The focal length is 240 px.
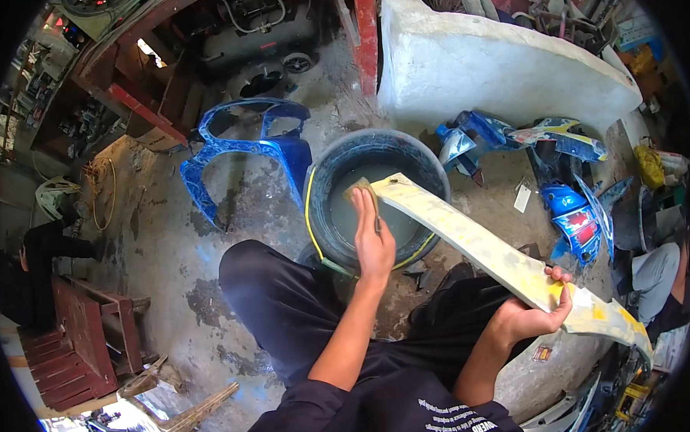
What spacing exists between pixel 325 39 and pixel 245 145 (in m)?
0.753

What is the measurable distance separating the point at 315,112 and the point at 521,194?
83.7cm

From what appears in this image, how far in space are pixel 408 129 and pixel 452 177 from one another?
0.219 metres

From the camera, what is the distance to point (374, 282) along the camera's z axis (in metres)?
0.393

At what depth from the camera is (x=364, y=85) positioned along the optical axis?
0.707m

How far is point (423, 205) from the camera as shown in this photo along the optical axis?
38.1 centimetres

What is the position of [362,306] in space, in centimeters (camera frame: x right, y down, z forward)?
(3.0, 15.3, 38.0)

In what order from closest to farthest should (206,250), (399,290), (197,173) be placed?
(197,173) → (399,290) → (206,250)

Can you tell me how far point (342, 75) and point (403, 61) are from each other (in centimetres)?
50.3

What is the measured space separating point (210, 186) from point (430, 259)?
87.9cm

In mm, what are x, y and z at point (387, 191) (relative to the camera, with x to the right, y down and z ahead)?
(78, -46, 430)

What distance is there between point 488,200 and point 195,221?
1124 millimetres

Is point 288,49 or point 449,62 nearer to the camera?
point 449,62

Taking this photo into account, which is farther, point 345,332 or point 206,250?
point 206,250

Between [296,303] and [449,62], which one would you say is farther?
[449,62]

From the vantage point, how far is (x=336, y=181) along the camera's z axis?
652mm

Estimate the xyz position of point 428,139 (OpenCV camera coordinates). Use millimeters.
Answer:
(291, -266, 759)

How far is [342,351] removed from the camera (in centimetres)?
35.0

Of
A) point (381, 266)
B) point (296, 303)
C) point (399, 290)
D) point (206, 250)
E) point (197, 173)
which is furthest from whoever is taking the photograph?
point (206, 250)

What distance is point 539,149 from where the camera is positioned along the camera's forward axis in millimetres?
672

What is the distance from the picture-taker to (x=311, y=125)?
0.854 metres

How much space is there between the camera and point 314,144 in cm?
84.3

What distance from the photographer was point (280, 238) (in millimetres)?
791
